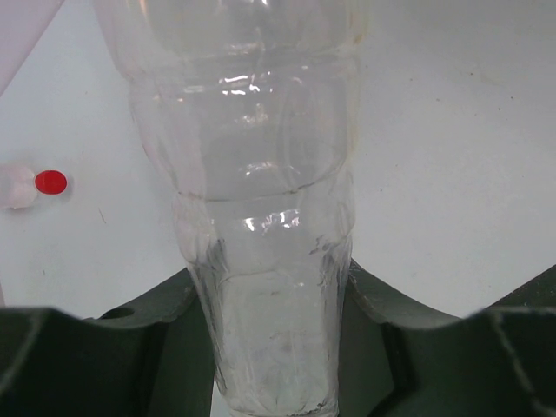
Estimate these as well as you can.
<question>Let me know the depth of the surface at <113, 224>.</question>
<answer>41.1 centimeters</answer>
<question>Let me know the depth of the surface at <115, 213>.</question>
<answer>41.2 centimeters</answer>
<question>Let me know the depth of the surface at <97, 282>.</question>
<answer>40.8 centimeters</answer>
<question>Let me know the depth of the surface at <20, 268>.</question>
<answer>49.3 centimeters</answer>
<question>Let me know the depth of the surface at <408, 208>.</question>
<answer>25.7 centimeters</answer>
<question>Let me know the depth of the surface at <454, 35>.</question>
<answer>26.0 centimeters</answer>
